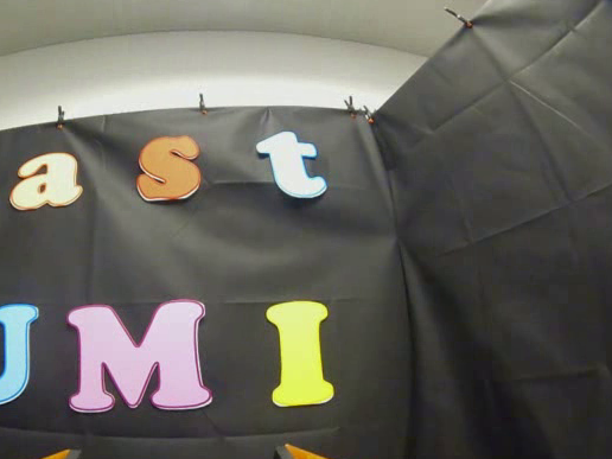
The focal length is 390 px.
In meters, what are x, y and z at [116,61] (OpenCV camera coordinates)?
(-0.951, -1.151, 1.833)

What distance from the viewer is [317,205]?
1174mm

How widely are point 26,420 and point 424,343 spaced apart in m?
1.054

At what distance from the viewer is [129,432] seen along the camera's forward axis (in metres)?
0.698

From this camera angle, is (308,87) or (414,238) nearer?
(414,238)

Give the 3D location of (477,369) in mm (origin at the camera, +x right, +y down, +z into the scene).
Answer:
(458, 361, 855)

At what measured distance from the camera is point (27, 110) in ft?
4.848

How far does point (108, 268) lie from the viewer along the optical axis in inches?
35.36

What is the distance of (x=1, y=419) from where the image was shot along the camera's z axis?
0.603 m

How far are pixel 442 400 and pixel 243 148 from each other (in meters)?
1.024

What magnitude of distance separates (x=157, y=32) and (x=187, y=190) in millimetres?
1822

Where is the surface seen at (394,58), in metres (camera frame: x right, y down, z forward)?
(0.787, -1.506, 2.701)

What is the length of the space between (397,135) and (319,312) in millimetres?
779

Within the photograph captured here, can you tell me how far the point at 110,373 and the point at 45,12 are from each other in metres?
2.418

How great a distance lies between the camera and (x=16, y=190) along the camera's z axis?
3.111ft

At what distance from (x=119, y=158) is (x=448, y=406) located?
1.246 m

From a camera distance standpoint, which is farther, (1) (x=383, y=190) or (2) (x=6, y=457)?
(1) (x=383, y=190)

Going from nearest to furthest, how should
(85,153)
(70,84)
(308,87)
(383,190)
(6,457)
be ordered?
(6,457), (85,153), (383,190), (70,84), (308,87)

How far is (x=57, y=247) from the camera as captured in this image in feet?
2.920

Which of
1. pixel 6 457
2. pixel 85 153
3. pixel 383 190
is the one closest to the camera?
pixel 6 457

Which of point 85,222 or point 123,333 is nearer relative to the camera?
point 123,333

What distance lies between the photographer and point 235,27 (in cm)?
232.9

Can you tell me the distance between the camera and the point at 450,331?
3.185 ft
